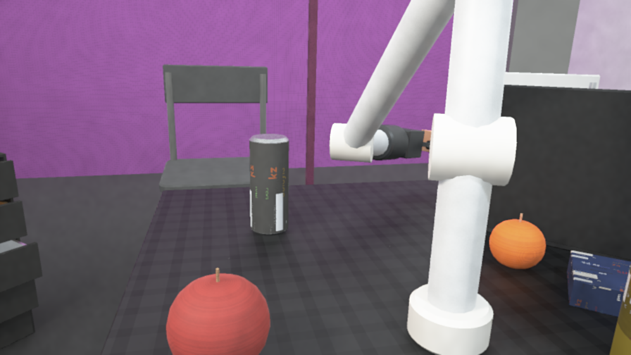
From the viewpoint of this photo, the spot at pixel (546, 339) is 15 inches away.
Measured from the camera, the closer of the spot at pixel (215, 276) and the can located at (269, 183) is the spot at pixel (215, 276).
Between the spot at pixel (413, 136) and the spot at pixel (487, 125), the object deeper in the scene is the spot at pixel (413, 136).
